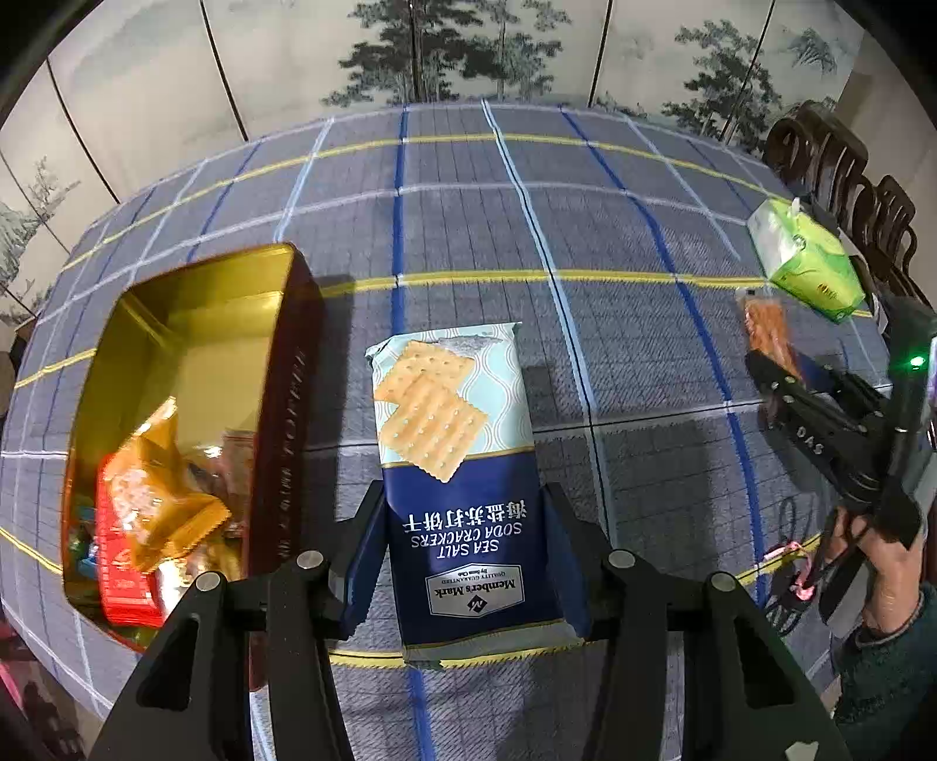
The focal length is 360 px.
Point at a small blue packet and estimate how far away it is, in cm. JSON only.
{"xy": [467, 537], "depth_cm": 10.3}
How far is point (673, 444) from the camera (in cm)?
18.3
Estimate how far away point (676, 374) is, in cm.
20.1
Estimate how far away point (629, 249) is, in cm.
24.4
